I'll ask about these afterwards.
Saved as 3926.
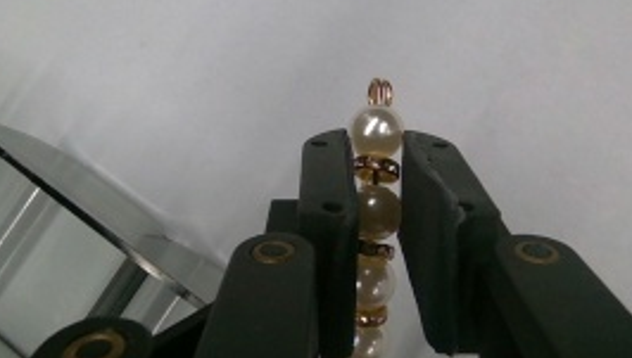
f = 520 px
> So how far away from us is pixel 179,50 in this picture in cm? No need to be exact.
18 cm
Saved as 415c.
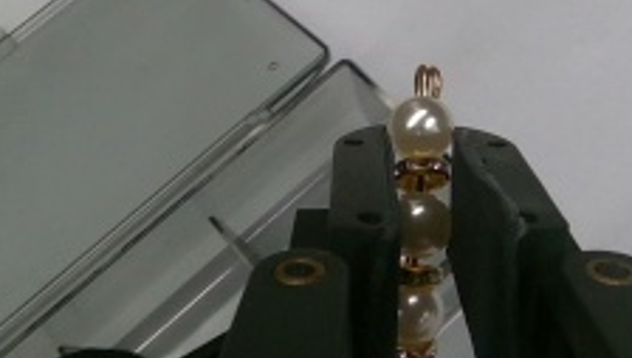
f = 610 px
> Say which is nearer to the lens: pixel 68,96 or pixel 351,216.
pixel 351,216
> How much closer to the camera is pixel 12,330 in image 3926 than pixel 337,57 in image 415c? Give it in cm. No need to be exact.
6 cm
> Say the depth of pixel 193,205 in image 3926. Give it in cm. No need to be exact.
17 cm
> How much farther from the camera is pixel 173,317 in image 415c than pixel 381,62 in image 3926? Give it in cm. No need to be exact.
5 cm
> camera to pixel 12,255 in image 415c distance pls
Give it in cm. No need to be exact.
23 cm
